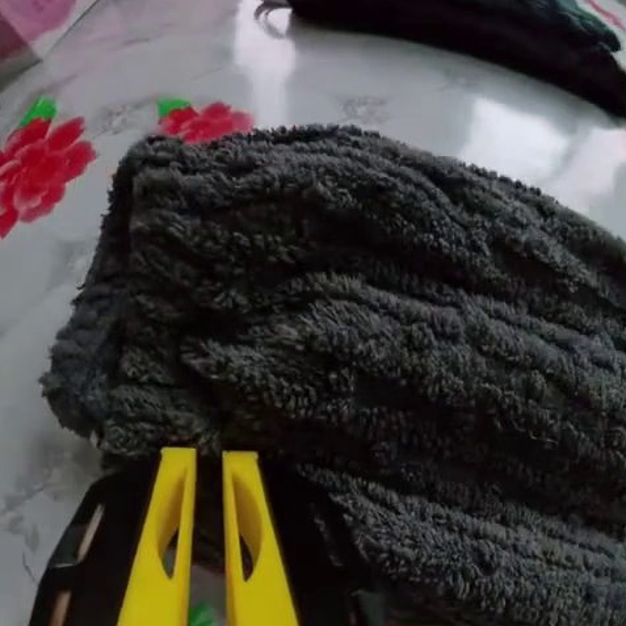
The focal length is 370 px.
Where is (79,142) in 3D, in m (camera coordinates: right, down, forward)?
(-0.160, -0.145, 0.240)

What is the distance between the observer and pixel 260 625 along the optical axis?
0.168ft

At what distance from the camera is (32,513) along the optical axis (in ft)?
0.479

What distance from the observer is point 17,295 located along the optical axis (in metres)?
0.194

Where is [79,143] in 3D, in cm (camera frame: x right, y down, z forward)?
(-16.0, -14.3, 24.0)

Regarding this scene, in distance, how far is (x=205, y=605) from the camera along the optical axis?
5.46 inches

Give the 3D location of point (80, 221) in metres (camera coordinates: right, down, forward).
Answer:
(-0.143, -0.071, 0.213)

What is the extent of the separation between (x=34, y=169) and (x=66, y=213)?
6.7 cm

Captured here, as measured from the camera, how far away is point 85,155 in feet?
0.769

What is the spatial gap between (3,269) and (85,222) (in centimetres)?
7.0

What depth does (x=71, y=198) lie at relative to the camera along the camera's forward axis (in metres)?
0.220

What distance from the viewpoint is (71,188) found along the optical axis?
0.223 metres

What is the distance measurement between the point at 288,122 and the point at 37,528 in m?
0.305

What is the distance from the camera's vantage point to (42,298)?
0.634 feet

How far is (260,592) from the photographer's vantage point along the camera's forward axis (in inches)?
2.31
